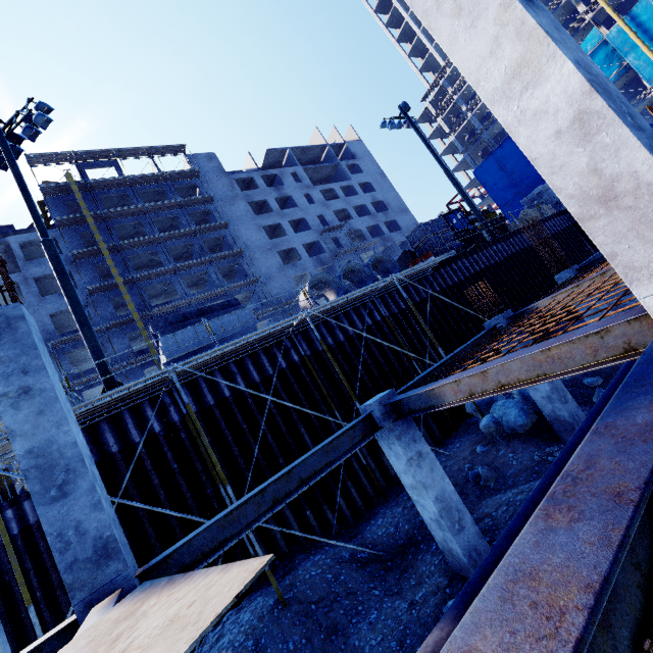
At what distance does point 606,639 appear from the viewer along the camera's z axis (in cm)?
99

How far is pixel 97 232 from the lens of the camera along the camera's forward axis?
31.6 meters

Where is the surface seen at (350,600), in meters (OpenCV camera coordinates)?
(0.50, 5.73, 6.82)

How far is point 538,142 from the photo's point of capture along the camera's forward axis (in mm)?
2895

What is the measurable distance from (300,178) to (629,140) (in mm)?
51350

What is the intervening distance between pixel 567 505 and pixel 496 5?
12.4ft

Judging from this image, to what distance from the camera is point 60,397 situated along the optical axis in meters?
4.64

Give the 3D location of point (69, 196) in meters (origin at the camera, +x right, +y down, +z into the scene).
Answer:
(-26.97, -13.67, 34.31)

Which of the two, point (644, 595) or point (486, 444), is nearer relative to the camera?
point (644, 595)

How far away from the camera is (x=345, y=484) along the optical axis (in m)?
10.1

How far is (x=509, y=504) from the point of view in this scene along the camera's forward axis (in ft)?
23.4

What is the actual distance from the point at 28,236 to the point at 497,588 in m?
43.0

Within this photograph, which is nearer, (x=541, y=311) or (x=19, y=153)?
(x=541, y=311)

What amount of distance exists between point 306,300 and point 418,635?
33.4 ft

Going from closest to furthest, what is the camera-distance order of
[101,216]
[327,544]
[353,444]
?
1. [353,444]
2. [327,544]
3. [101,216]

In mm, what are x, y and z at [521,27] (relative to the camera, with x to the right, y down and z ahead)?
(1618, -2479, 2703)

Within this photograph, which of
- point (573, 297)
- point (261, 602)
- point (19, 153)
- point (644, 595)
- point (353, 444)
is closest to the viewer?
point (644, 595)

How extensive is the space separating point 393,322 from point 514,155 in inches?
1984

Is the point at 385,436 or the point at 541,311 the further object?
the point at 541,311

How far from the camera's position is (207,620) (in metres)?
1.89

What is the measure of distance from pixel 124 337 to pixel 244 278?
1386 centimetres

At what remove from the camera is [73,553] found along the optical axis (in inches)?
157

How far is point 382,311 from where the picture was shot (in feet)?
43.1
